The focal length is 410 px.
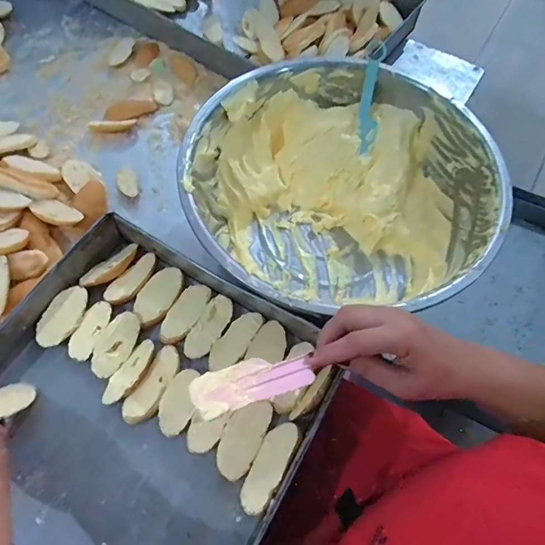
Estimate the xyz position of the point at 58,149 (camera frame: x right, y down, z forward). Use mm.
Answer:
(-348, -200, 673)

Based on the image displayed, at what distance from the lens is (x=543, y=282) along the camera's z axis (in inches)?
41.99

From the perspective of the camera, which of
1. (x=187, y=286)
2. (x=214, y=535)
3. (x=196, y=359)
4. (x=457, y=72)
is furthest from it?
(x=457, y=72)

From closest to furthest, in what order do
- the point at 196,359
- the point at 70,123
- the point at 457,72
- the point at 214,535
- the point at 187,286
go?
the point at 214,535 → the point at 196,359 → the point at 187,286 → the point at 70,123 → the point at 457,72

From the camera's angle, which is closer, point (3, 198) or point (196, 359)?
point (196, 359)

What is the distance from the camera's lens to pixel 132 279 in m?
0.548

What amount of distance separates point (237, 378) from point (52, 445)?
30.8 centimetres

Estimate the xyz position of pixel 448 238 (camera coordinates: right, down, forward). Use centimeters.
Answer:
(24.0, -4.7, 56.5)

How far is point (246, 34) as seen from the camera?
2.655ft

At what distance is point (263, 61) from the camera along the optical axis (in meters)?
0.752

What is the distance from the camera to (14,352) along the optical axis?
487mm

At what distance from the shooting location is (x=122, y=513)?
446mm

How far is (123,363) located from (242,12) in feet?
2.382

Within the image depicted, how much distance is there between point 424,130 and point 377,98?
8.6 centimetres

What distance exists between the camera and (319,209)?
0.624 metres

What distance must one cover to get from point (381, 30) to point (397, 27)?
3.3 cm

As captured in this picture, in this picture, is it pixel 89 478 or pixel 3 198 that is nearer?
pixel 89 478

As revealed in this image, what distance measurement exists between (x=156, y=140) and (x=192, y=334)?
1.157 feet

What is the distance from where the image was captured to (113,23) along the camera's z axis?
2.709ft

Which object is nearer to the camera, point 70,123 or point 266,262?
point 266,262

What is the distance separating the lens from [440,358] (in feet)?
1.082

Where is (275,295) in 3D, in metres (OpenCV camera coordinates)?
(0.002, 0.023, 0.412)

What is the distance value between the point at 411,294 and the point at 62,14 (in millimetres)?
875
